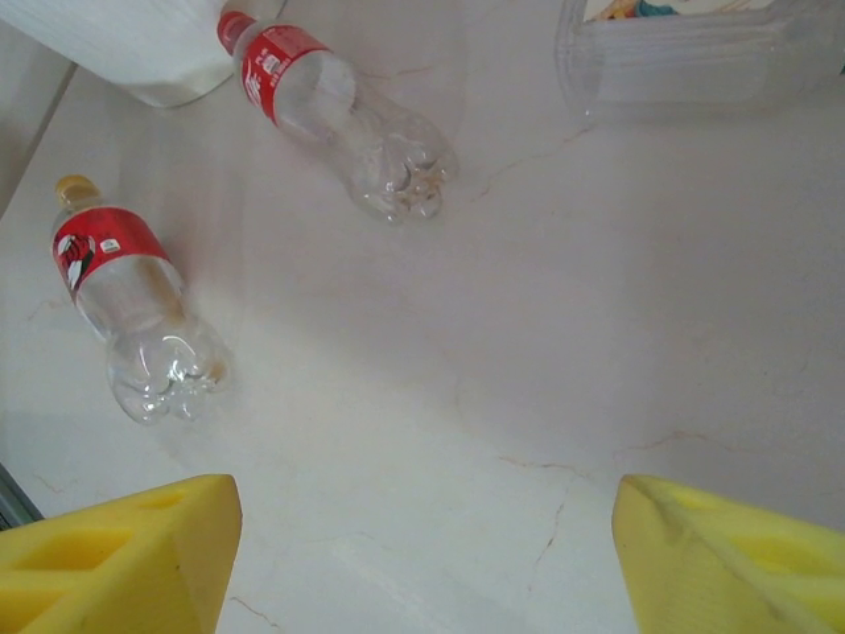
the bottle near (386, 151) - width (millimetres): 55
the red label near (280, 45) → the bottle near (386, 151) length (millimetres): 116
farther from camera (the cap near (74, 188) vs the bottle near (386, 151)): cap
